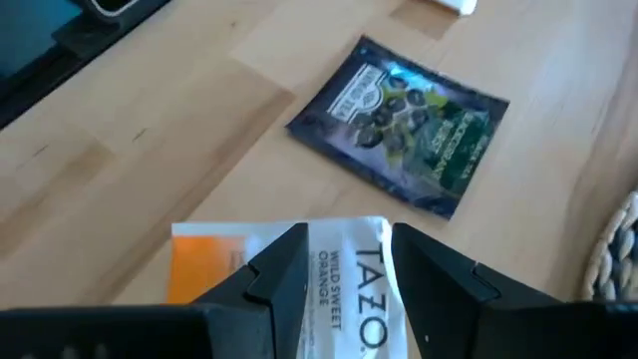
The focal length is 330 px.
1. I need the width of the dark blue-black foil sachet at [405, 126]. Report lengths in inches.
About 3 inches across.
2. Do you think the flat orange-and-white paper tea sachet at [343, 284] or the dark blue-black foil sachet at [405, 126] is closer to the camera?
The flat orange-and-white paper tea sachet, I think.
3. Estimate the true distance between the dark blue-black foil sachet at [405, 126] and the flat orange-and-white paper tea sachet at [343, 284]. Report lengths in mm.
Roughly 71 millimetres.
